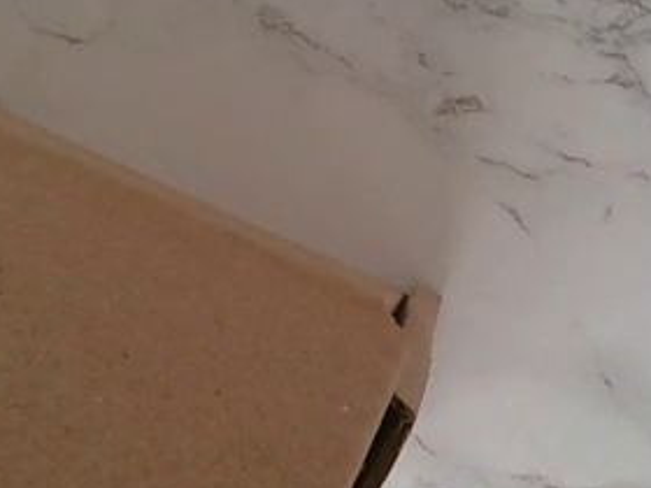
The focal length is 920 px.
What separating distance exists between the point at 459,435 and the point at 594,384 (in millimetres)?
40

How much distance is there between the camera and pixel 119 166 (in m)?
0.272

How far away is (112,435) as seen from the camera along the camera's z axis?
0.230 ft

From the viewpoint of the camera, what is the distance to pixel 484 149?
10.04 inches

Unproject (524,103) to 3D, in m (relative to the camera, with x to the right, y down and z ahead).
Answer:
(0.053, -0.038, 0.252)

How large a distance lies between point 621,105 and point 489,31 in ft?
0.132

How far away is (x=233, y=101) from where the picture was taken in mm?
266

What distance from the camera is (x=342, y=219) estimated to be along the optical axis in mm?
264

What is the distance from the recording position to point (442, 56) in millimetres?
254

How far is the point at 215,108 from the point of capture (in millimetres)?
267

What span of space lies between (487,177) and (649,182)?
0.042 m

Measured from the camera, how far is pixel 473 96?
10.00 inches

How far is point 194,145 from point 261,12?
0.042 meters

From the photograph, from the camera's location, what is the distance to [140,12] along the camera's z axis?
0.267m

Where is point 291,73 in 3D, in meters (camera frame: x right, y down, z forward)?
(-0.010, -0.048, 0.262)

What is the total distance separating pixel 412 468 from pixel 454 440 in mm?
15

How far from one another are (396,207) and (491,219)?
26 millimetres

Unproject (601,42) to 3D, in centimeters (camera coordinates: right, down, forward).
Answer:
(7.2, -5.3, 24.7)
